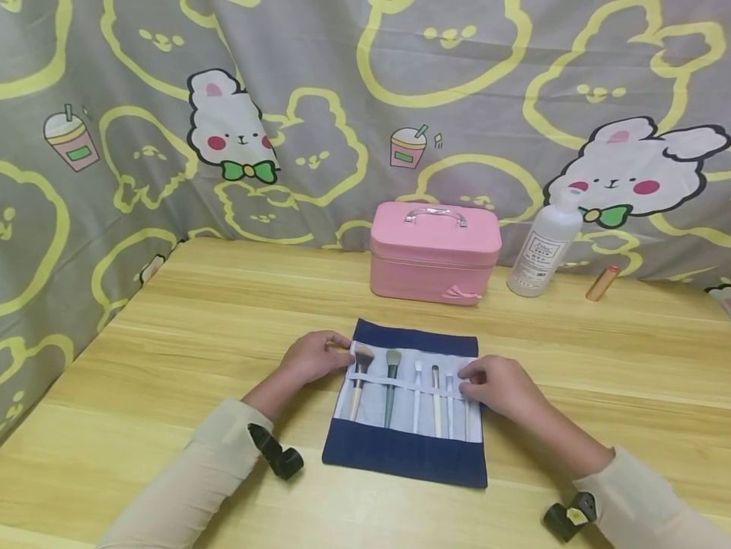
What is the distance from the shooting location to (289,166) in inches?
22.17

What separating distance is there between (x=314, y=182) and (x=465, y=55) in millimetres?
286

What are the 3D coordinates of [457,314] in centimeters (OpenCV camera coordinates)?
(15.2, 7.4, 58.7)

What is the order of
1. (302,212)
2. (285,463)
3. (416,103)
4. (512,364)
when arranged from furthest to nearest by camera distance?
(302,212) → (416,103) → (512,364) → (285,463)

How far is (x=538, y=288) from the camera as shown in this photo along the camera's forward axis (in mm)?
602

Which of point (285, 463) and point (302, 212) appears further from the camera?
point (302, 212)

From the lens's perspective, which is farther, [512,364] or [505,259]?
[505,259]

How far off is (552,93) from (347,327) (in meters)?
0.46

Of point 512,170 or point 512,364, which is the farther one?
point 512,170

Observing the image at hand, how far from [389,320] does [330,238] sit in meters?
0.22

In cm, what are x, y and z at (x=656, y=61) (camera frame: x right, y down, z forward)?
(34.4, -28.0, 42.1)

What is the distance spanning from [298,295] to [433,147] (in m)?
0.35

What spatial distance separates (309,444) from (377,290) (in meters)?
0.29

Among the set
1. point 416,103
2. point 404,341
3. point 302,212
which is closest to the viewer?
point 416,103

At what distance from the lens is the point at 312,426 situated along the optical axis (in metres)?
0.44

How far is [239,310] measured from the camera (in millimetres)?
595

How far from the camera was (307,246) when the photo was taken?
2.362ft

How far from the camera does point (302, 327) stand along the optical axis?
0.57 meters

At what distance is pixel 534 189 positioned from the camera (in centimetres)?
56.1

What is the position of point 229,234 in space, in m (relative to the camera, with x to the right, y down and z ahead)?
(-0.281, -0.092, 0.730)

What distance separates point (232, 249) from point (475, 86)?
52.9 centimetres

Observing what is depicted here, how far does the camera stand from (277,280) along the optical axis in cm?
65.3

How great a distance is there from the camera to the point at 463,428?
441mm
